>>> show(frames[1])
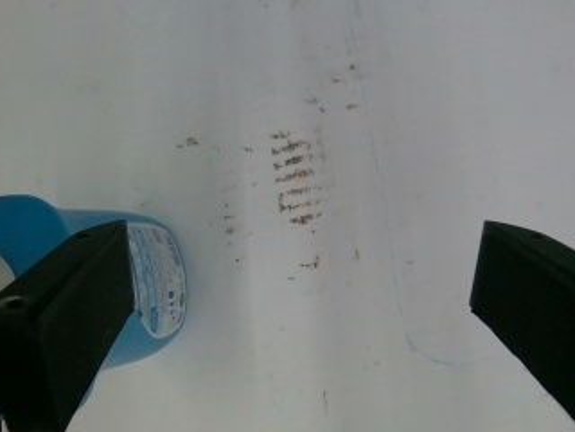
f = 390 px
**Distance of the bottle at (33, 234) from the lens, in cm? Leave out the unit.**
12.7

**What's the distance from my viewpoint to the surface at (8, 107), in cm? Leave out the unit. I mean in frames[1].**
29.8

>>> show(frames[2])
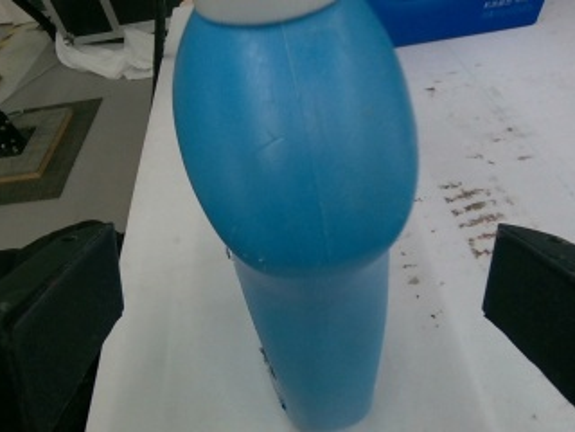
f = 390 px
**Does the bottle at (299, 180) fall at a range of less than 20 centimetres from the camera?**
yes

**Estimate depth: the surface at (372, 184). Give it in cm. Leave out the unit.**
7.6

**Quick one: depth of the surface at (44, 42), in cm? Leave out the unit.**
207.5

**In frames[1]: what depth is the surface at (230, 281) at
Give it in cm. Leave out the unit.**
28.8

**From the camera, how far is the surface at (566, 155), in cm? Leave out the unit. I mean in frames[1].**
30.3

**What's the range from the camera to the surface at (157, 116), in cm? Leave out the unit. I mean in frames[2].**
36.7

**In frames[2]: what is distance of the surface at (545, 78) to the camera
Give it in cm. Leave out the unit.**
34.0

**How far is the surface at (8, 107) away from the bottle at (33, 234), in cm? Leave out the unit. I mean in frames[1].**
23.8

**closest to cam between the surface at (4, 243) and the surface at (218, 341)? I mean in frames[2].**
surface at (218, 341)

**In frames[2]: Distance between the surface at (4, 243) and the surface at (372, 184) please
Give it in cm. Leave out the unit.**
140.5

